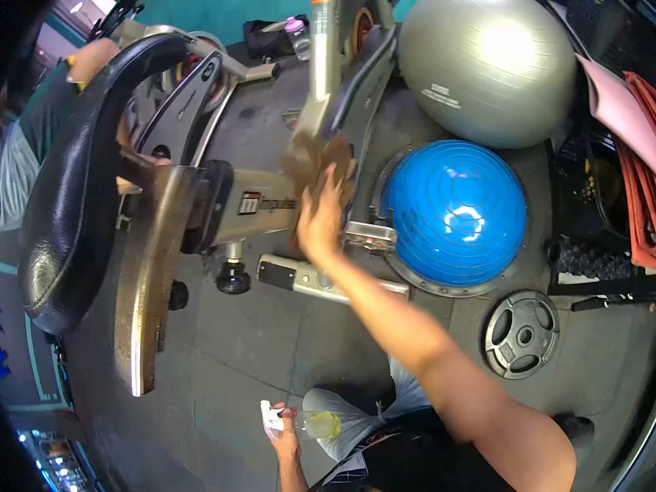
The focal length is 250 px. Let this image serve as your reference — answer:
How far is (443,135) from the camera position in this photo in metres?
0.80

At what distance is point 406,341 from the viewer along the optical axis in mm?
333

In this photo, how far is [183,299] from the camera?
0.819 feet

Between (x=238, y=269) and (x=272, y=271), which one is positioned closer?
(x=238, y=269)

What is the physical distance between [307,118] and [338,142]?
0.08 meters

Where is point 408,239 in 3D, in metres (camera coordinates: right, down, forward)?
(0.226, -0.018, 0.685)

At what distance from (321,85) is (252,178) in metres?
0.29

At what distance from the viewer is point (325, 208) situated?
42.1 cm

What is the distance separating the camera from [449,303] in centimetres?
73.8

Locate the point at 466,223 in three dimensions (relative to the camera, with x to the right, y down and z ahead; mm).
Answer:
(372, -61, 611)

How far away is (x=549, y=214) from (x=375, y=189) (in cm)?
70.2

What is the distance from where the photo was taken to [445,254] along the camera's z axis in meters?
0.65

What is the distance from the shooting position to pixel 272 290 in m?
0.93

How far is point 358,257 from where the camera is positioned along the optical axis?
0.86 m

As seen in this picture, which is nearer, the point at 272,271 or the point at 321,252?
the point at 321,252

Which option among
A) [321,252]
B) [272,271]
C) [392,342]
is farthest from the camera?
[272,271]

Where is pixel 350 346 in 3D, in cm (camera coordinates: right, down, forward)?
(6.9, 33.6, 80.0)

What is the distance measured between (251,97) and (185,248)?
4.405 feet

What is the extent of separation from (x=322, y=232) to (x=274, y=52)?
1.38m

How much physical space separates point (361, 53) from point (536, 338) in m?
1.06

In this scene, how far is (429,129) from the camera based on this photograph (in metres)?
0.83

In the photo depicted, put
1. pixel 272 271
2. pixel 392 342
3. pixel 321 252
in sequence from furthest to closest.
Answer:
pixel 272 271, pixel 321 252, pixel 392 342
